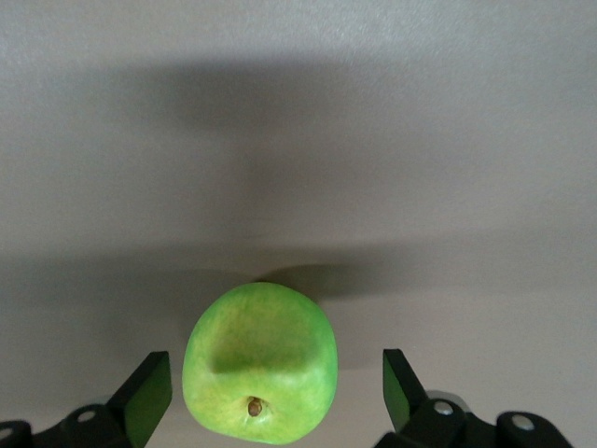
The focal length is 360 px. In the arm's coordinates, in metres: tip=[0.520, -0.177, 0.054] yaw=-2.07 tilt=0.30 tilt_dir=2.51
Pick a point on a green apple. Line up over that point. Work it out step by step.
Green apple: at (264, 362)
Going straight down, the gripper lands at: (277, 349)
Offset right in the picture ~ -0.006 m
Offset up in the picture ~ -0.004 m
Picture right, in the arm's axes = (cos(yaw), sin(yaw)) = (cos(-2.07), sin(-2.07)) = (-0.479, -0.878)
Picture up, in the arm's axes = (-sin(yaw), cos(yaw)) = (0.878, -0.479)
Move = offset right * picture right + offset up * picture up = -0.006 * (-0.479, -0.878) + (-0.004) * (0.878, -0.479) = (-0.001, 0.007) m
New position = tip + move = (0.520, -0.177) + (-0.001, 0.007) = (0.519, -0.170) m
Length of the move = sqrt((-0.001)**2 + 0.007**2) = 0.007 m
Lined up already (within 0.02 m)? 0.007 < 0.02, so yes
